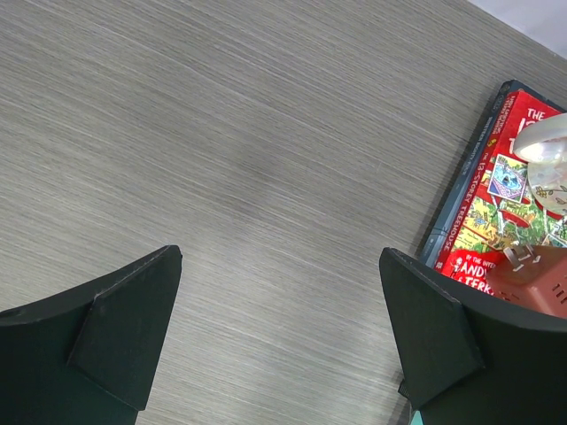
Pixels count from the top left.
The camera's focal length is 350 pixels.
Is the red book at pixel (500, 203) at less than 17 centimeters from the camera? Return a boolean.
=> false
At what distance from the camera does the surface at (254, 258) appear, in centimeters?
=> The camera is separated from the surface at (254, 258) by 34.7 centimeters.
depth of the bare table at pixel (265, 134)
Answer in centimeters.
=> The bare table at pixel (265, 134) is at a depth of 34.4 centimeters.
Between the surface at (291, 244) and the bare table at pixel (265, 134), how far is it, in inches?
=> Measured point to point, the bare table at pixel (265, 134) and the surface at (291, 244) are 4.5 inches apart.
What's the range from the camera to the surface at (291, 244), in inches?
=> The camera is separated from the surface at (291, 244) by 13.8 inches.
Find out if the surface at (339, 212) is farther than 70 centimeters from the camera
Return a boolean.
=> false
